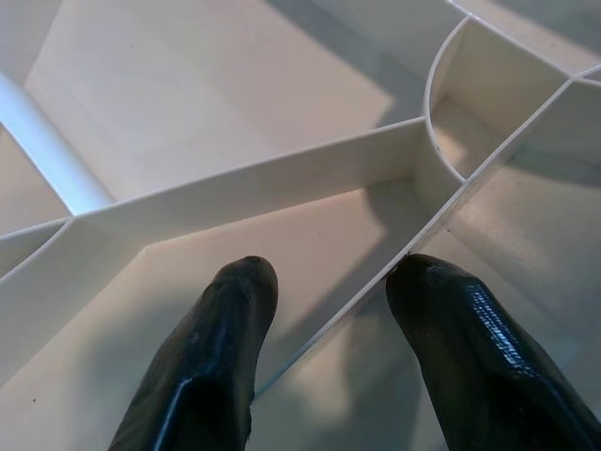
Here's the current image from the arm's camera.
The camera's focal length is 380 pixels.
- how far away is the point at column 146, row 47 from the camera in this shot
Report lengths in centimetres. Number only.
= 17.0
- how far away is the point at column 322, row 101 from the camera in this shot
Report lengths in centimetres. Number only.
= 14.3
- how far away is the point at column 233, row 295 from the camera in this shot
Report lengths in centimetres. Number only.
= 7.4
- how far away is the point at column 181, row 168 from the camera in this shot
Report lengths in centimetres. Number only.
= 14.4
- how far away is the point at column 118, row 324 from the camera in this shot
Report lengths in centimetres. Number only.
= 12.6
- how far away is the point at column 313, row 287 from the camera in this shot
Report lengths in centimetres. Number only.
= 11.7
